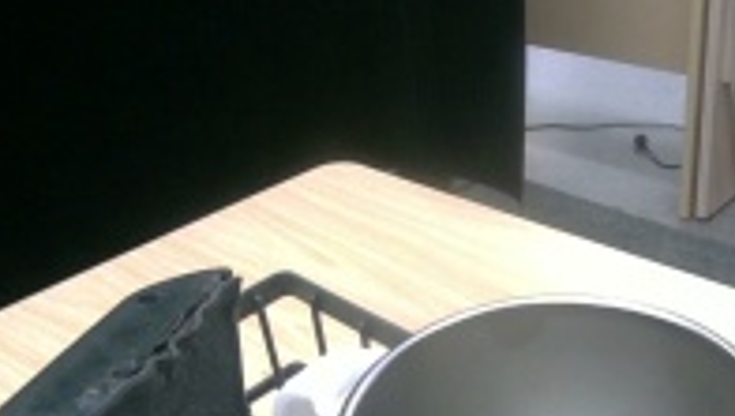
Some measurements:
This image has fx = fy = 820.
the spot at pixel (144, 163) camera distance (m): 1.2
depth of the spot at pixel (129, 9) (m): 1.1
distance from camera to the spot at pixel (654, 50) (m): 1.7
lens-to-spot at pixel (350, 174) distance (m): 0.6
